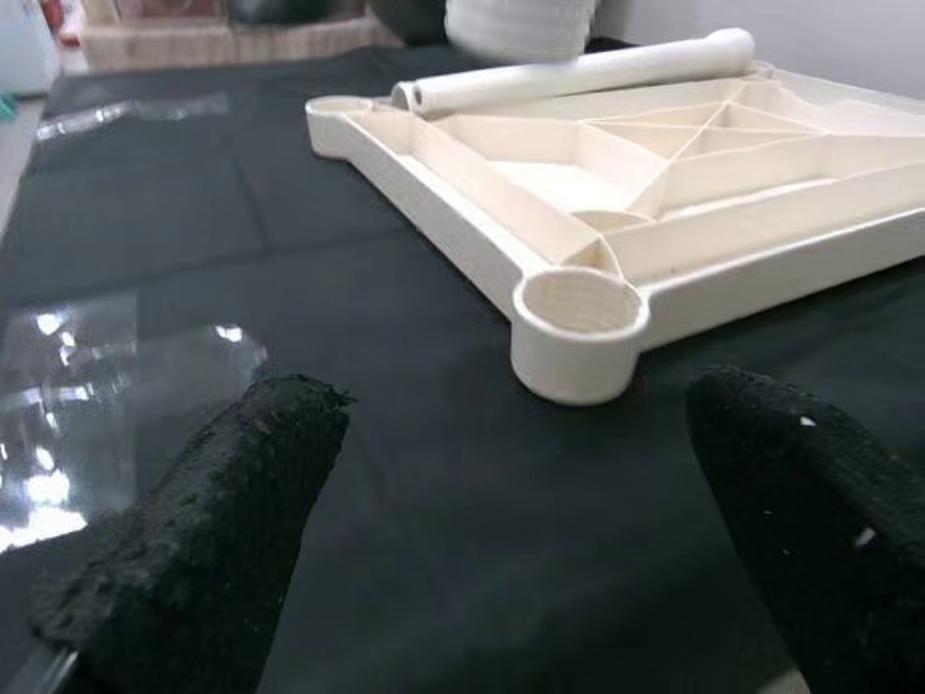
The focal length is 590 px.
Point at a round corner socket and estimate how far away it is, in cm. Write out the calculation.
Position in the image: (580, 321)
Opposite edges: (581, 268), (581, 405)
Apparent size = 405 − 268 = 137 px
Physical size ≈ 5.8 cm
Depth = focal length × physical size ÷ apparent size = 590 × 5.8 ÷ 137 = 25.0 cm
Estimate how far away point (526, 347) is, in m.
0.236
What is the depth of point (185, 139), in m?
0.516
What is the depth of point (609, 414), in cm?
24.5
